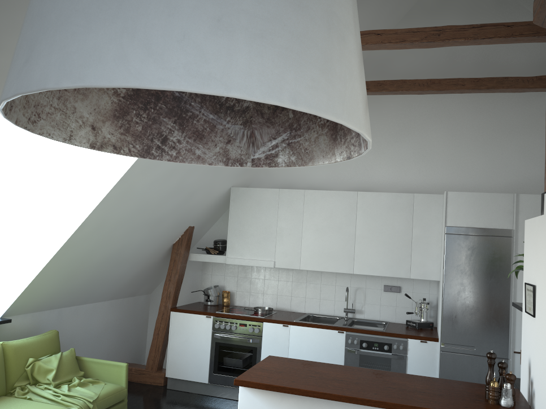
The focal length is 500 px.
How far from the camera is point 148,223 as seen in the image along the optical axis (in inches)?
199

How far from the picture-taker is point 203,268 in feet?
21.2

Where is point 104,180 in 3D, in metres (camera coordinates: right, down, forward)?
(-1.38, -0.19, 4.11)

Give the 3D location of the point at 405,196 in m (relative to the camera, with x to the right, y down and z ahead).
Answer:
(1.42, -0.09, 5.37)

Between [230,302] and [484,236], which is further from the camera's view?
[230,302]

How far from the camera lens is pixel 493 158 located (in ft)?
18.3

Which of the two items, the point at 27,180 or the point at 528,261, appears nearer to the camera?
the point at 528,261

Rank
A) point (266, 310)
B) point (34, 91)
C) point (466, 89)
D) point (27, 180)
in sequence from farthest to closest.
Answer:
point (266, 310) > point (466, 89) > point (27, 180) > point (34, 91)

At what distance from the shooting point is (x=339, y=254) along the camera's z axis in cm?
551

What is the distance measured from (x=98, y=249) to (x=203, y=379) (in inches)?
76.4

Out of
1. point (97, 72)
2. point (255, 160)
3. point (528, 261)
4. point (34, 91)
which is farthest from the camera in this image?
point (528, 261)

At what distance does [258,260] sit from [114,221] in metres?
1.83

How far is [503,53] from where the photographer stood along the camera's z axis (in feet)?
18.5

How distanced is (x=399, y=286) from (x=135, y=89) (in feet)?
16.4

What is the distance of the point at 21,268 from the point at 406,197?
3776 mm

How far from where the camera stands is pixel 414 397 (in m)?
2.88

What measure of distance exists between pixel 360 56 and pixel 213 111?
533 mm

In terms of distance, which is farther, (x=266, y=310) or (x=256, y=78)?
(x=266, y=310)

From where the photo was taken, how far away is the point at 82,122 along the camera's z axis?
1.17 metres

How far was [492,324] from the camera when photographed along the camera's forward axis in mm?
4729

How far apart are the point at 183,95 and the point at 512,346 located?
4489mm

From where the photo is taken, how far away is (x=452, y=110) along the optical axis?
18.9 feet

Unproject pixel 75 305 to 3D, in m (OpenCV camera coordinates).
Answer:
(-2.05, 1.05, 5.21)
